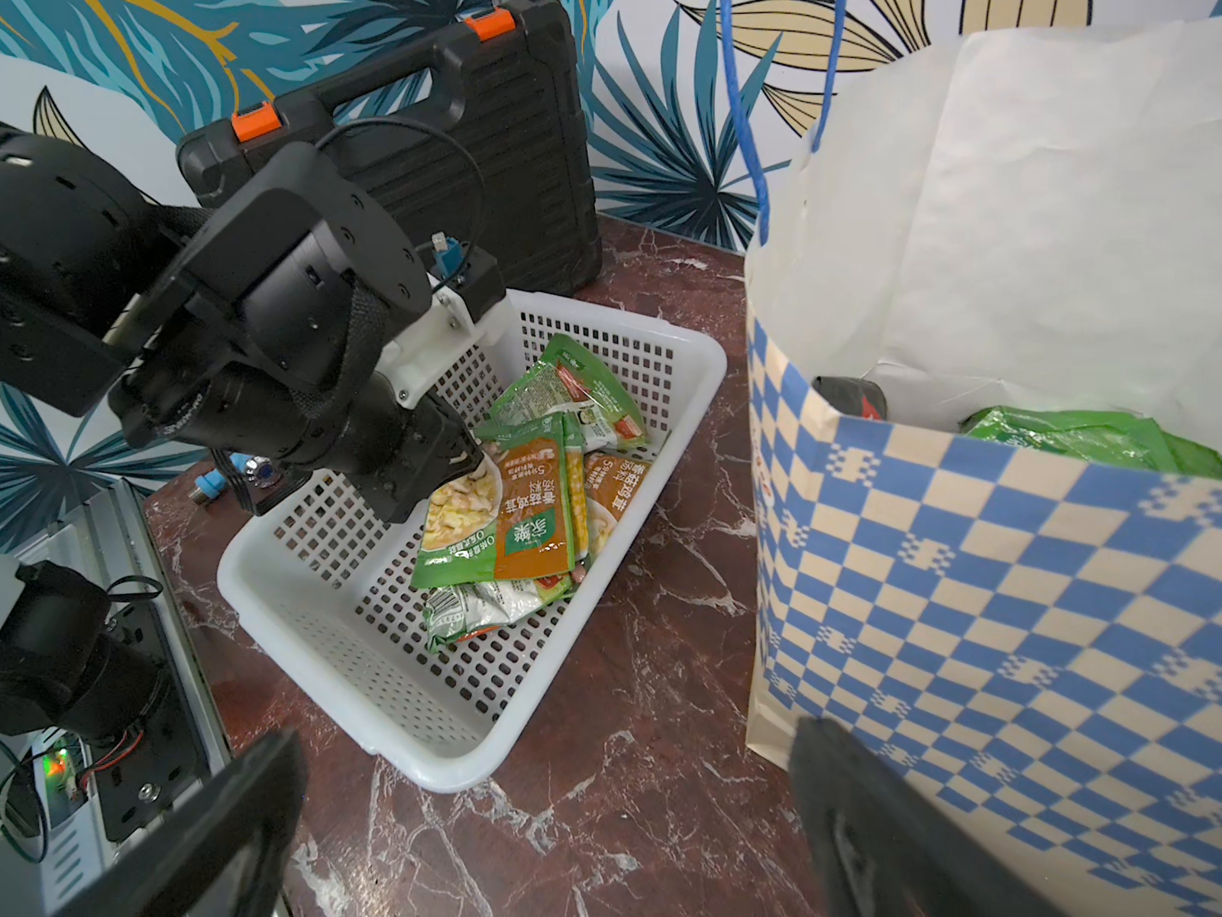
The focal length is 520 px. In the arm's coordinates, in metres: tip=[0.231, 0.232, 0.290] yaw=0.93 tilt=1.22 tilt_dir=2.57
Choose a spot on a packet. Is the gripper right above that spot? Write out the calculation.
Packet: pixel (499, 517)
Going straight down, the gripper lands at: (642, 899)
Gap right in the picture ≈ -0.086 m
Gap up in the picture ≈ 0.224 m
Picture right, in the arm's axes = (cos(yaw), sin(yaw)) = (cos(0.93), sin(0.93)) = (0.598, 0.802)
Picture up, in the arm's axes = (-sin(yaw), cos(yaw)) = (-0.802, 0.598)
Move = gap right · picture right + gap up · picture up = -0.086 · (0.598, 0.802) + 0.224 · (-0.802, 0.598) = (-0.231, 0.065) m
New position = tip + move = (0.231, 0.232) + (-0.231, 0.065) = (0.000, 0.297) m
Distance to move = √((-0.231)² + 0.065²) = 0.240 m
Lined up (within 0.02 m)? 0.240 ≥ 0.02, so no
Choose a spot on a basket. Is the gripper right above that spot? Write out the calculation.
Basket: pixel (316, 565)
Going straight down, the gripper lands at: (642, 899)
Gap right in the picture ≈ -0.247 m
Gap up in the picture ≈ 0.205 m
Picture right, in the arm's axes = (cos(yaw), sin(yaw)) = (cos(0.93), sin(0.93)) = (0.598, 0.802)
Picture up, in the arm's axes = (-sin(yaw), cos(yaw)) = (-0.802, 0.598)
Move = gap right · picture right + gap up · picture up = -0.247 · (0.598, 0.802) + 0.205 · (-0.802, 0.598) = (-0.312, -0.076) m
New position = tip + move = (0.231, 0.232) + (-0.312, -0.076) = (-0.081, 0.156) m
Distance to move = √((-0.312)² + (-0.076)²) = 0.321 m
Lined up (within 0.02 m)? 0.321 ≥ 0.02, so no
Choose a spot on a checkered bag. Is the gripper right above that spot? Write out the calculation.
Checkered bag: pixel (1029, 613)
Going straight down, the gripper lands at: (642, 899)
Gap right in the picture ≈ 0.123 m
Gap up in the picture ≈ 0.038 m
Picture right, in the arm's axes = (cos(yaw), sin(yaw)) = (cos(0.93), sin(0.93)) = (0.598, 0.802)
Picture up, in the arm's axes = (-sin(yaw), cos(yaw)) = (-0.802, 0.598)
Move = gap right · picture right + gap up · picture up = 0.123 · (0.598, 0.802) + 0.038 · (-0.802, 0.598) = (0.043, 0.121) m
New position = tip + move = (0.231, 0.232) + (0.043, 0.121) = (0.274, 0.353) m
Distance to move = √(0.043² + 0.121²) = 0.128 m
Lined up (within 0.02 m)? 0.128 ≥ 0.02, so no
